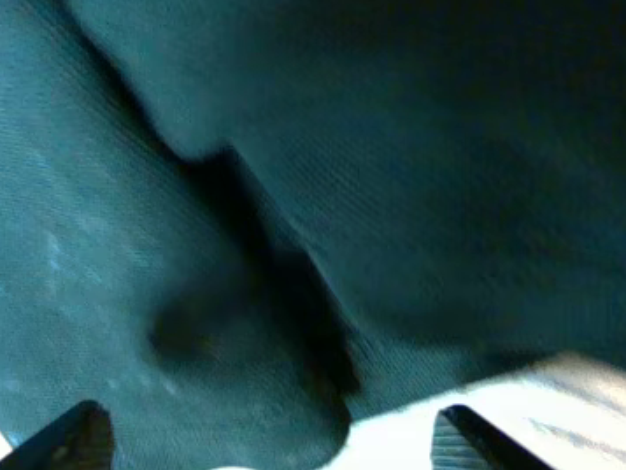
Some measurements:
Prompt: fingertips to the black cloth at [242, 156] under 5 inches?
Response: Yes.

